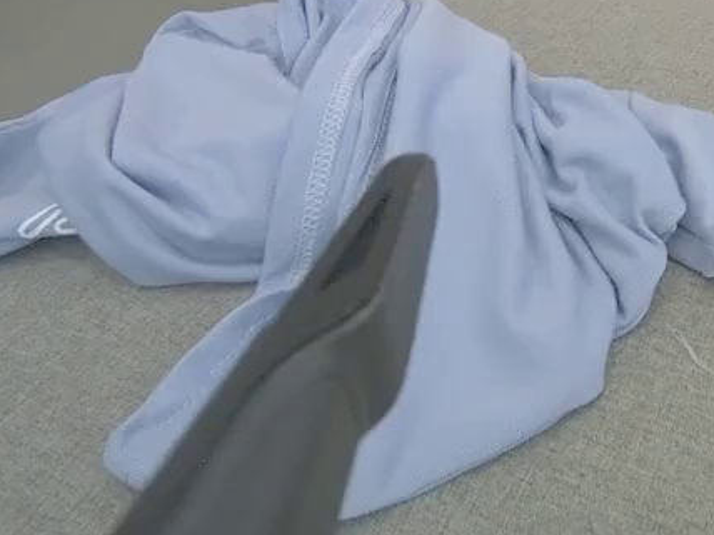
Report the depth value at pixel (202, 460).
about 7.5 cm
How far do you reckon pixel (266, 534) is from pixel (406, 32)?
about 28.2 cm
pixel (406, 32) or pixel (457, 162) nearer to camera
pixel (457, 162)
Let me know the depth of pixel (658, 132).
about 29.3 cm
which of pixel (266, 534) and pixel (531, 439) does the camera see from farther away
pixel (531, 439)
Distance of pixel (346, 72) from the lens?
about 31.4 cm
